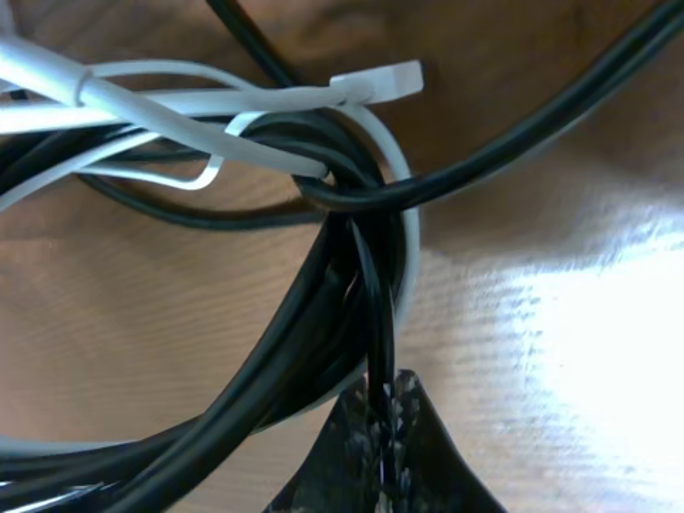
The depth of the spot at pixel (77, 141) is 132 millimeters.
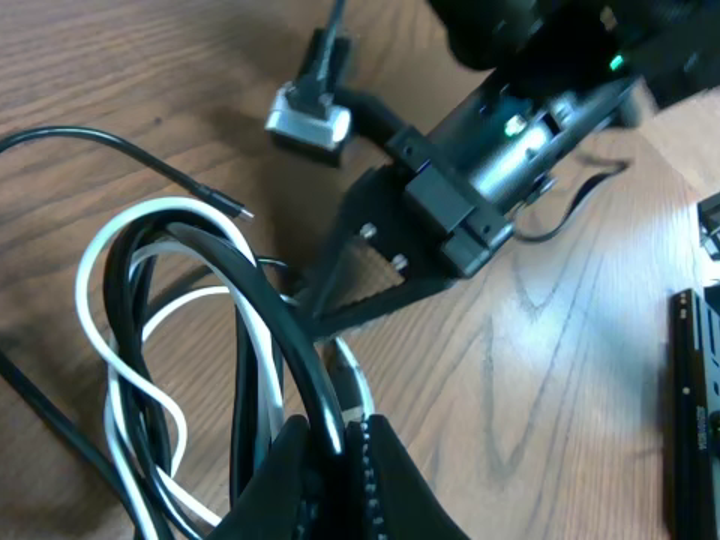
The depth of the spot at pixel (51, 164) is 218 millimeters.
